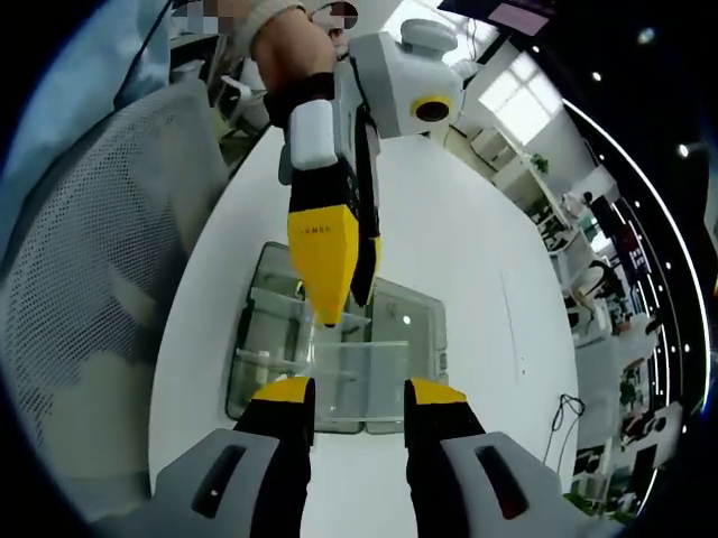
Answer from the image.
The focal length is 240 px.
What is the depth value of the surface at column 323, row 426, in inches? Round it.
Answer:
6in
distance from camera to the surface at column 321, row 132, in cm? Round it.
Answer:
7cm
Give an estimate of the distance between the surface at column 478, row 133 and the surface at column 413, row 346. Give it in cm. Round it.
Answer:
502cm
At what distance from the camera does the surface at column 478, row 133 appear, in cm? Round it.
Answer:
368cm
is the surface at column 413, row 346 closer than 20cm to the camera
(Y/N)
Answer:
N
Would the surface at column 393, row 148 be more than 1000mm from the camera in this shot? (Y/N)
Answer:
N
